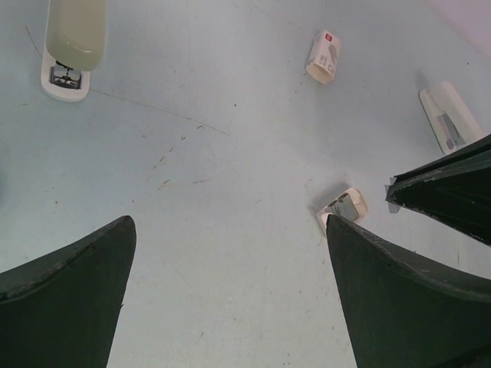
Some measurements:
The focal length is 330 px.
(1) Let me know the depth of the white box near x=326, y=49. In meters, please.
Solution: 0.365 m
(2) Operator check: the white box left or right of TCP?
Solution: Right
